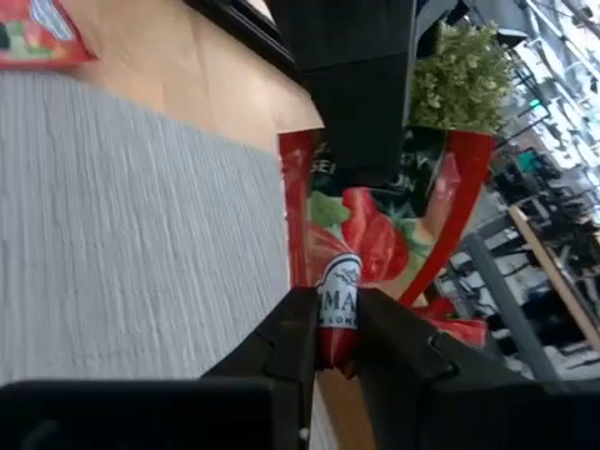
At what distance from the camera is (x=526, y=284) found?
2.260 metres

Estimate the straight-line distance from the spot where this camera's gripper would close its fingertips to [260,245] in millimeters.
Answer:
185

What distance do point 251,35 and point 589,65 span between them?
183.52 inches

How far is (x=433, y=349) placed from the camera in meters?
0.068

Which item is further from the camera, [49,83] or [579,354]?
[579,354]

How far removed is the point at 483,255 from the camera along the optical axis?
2291 millimetres

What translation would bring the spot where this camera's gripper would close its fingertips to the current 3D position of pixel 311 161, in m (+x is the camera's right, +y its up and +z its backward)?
(-0.006, 0.036, -0.005)

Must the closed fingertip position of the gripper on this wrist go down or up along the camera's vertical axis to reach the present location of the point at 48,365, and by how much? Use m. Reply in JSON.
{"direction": "down", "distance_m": 0.035}

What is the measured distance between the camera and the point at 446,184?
11.6cm

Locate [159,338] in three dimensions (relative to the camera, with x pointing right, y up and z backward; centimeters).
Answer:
(-6.7, -5.4, -19.2)

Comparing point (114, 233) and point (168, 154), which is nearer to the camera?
point (114, 233)

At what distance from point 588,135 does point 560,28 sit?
1.202 metres

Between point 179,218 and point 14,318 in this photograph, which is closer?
point 14,318

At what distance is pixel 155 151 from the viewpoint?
253mm

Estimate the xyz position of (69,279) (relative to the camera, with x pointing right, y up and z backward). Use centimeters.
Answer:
(-9.9, -2.3, -17.2)

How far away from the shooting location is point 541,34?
4214 mm

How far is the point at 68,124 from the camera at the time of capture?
0.692 ft

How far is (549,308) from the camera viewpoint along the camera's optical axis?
210.2 centimetres

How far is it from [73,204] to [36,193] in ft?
0.052

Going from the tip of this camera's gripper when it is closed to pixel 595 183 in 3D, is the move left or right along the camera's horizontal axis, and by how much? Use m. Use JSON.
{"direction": "right", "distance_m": 2.660}

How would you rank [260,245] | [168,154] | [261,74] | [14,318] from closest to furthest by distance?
[14,318] → [168,154] → [260,245] → [261,74]

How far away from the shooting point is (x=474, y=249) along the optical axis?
2.335 meters

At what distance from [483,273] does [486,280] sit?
0.049 metres

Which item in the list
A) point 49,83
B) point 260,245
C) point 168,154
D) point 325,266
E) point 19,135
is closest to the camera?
point 325,266

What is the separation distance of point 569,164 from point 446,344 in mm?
4558

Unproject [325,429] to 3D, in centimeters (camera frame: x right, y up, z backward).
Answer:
(1.6, -12.6, -24.9)
